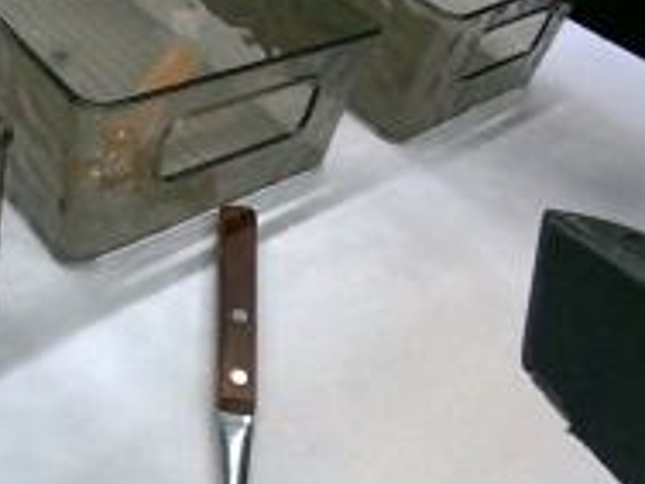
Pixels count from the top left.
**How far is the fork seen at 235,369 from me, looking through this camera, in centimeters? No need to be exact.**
26 cm

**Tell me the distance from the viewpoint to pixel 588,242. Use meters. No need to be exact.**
0.09 m

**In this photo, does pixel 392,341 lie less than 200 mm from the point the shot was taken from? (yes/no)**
no

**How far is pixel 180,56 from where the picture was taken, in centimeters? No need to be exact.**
37 cm

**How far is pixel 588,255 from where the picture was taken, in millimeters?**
93 mm

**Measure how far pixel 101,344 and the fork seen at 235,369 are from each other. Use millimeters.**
48 mm

